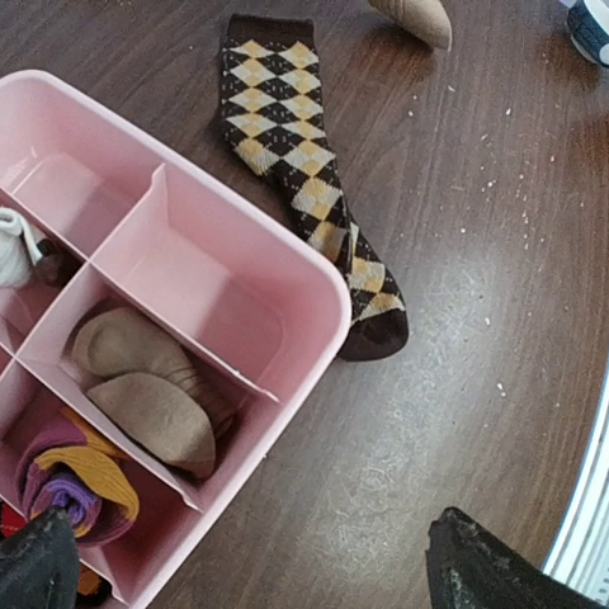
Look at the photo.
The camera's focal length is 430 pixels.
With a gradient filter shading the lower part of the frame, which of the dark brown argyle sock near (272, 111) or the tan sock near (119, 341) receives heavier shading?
the tan sock
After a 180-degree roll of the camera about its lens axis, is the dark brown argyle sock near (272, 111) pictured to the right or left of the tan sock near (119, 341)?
left
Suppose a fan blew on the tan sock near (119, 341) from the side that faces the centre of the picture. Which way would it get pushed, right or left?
left
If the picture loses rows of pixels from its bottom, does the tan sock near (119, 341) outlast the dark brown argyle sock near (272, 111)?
no
